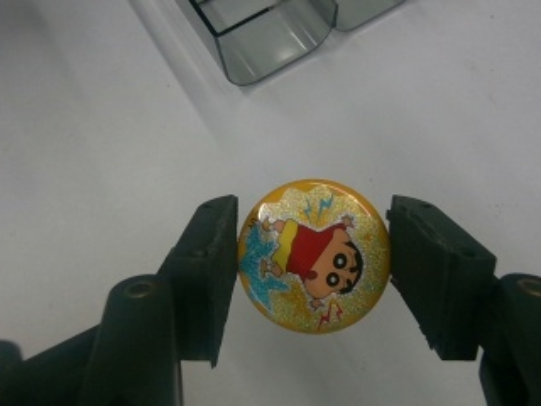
the round yellow badge located at column 313, row 256 depth value = 8.7 cm
the point at column 281, row 98 distance to camera = 18.2 cm
deeper of the point at column 322, row 362 and the point at column 320, row 88 = The point at column 320, row 88
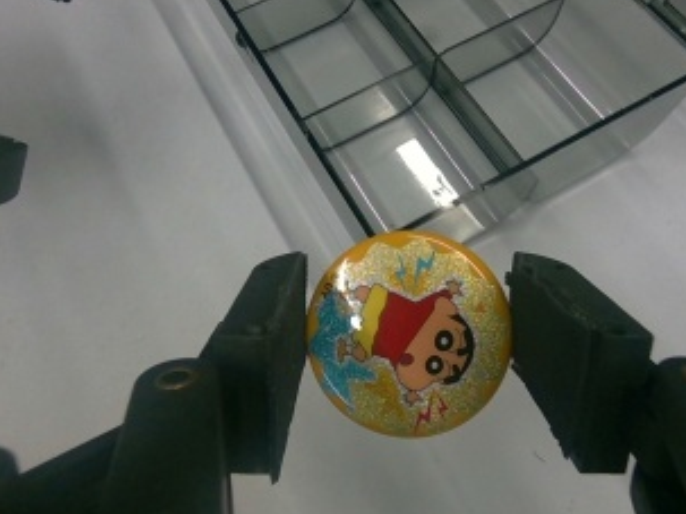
the point at column 429, row 315 depth value = 8.6 cm
the point at column 30, row 453 distance to camera = 16.1 cm
deeper of the point at column 53, row 494 and the point at column 417, row 191 = The point at column 417, row 191
